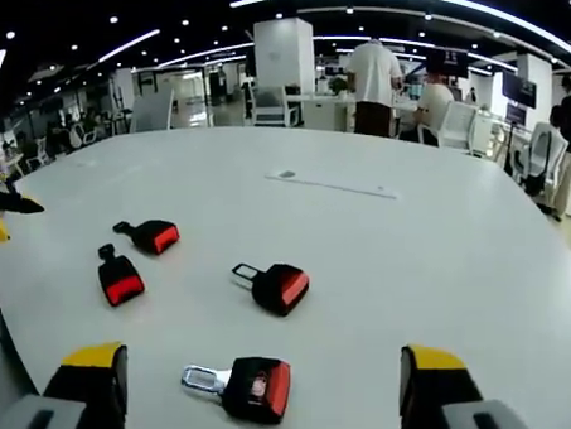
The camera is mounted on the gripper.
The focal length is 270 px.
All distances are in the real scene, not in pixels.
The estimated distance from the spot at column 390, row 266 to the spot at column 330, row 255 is 8.2 centimetres.
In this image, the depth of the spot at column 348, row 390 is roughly 18.3 centimetres.
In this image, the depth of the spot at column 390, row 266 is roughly 32.5 centimetres.
